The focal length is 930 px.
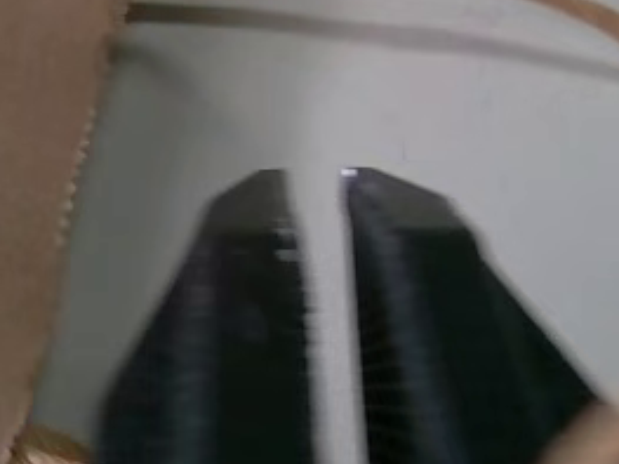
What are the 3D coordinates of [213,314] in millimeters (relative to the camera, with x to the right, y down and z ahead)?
(-7, 6, 70)

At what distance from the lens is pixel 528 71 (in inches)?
5.22

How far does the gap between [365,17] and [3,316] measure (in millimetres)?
69

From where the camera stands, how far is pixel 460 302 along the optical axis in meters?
0.075

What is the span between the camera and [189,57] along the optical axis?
0.444 ft

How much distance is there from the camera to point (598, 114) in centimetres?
12.9

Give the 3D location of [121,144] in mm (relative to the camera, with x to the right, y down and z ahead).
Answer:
(-27, -12, 130)

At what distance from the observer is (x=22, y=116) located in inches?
4.59

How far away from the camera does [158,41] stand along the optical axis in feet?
0.448

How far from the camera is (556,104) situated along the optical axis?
130 mm

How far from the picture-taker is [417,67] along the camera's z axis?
134 millimetres

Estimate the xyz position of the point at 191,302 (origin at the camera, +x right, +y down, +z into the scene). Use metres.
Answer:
(-0.009, 0.005, 0.072)

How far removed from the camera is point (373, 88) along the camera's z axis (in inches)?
5.24
